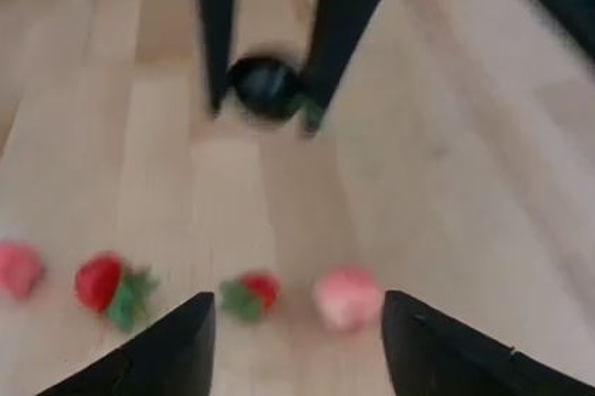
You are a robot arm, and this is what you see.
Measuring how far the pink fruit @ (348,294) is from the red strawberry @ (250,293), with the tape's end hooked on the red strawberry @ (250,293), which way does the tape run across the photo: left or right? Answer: right
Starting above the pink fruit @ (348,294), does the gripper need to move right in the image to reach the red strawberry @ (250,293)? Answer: no
